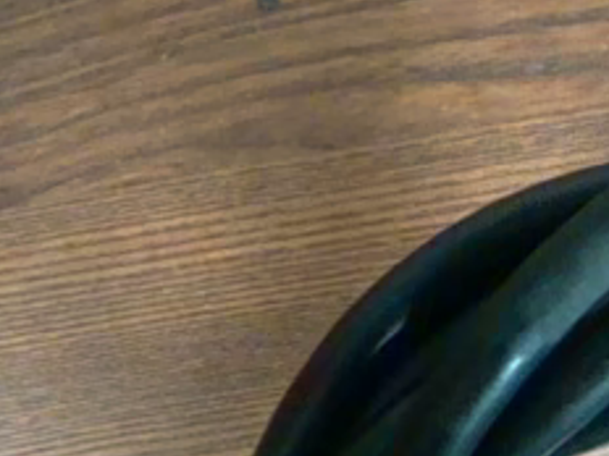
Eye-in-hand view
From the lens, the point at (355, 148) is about 190 millimeters away.
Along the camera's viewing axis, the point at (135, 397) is 192 millimeters out.
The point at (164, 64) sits 190 millimeters from the camera.
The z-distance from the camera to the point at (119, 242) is 191 millimeters.
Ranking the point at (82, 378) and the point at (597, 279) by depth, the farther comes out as the point at (82, 378).
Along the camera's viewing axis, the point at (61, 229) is 191 millimeters out.
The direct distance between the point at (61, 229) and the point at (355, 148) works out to 68 millimeters.
